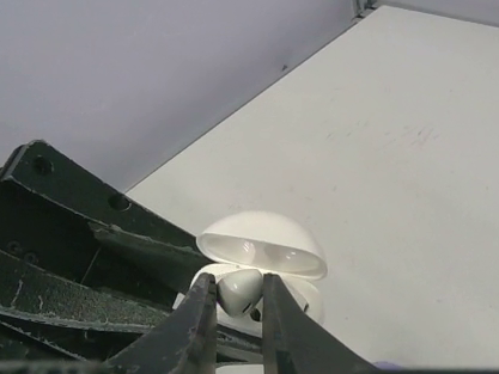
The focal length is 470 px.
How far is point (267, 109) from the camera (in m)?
0.68
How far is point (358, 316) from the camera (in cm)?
42.7
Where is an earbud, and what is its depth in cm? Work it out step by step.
Pixel: (239, 287)
Endpoints: (240, 270), (240, 316)
Size in the image = 316 - 270 = 46 px
True size ~ 1.6 cm
Distance from the camera = focal length * true size / size in the image = 470 * 1.6 / 46 = 16.3 cm
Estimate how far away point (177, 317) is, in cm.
10.6
